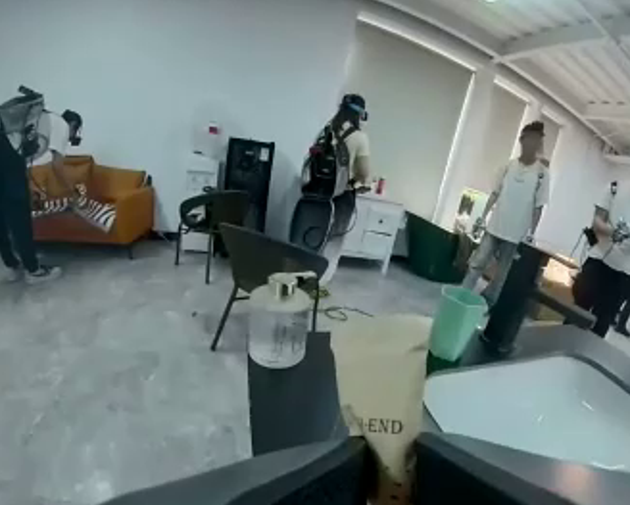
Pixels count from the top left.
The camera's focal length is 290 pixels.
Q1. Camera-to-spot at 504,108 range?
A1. 315 centimeters.

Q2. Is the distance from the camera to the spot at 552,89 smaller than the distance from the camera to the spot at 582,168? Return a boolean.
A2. true

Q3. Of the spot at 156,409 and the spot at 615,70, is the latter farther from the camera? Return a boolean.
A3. true

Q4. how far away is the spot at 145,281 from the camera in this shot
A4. 201 centimeters from the camera.

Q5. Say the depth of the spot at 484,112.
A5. It's roughly 305 centimeters from the lens.

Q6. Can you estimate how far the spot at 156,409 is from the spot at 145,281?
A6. 121 centimeters or so.

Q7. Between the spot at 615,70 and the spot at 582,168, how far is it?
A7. Roughly 207 centimeters.

